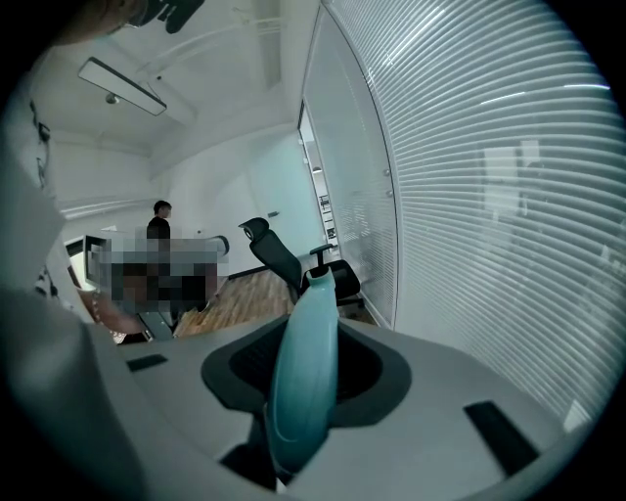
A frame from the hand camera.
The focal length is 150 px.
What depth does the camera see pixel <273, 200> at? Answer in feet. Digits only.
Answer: 8.0
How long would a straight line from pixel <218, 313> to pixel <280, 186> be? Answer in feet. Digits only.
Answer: 7.3
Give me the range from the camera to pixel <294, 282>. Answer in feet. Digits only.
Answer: 3.6
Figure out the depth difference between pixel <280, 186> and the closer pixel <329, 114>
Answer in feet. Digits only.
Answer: 4.8
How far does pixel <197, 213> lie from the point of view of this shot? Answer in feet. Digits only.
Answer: 7.5
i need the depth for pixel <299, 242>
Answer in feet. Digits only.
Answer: 9.0
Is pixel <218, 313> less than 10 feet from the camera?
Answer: yes
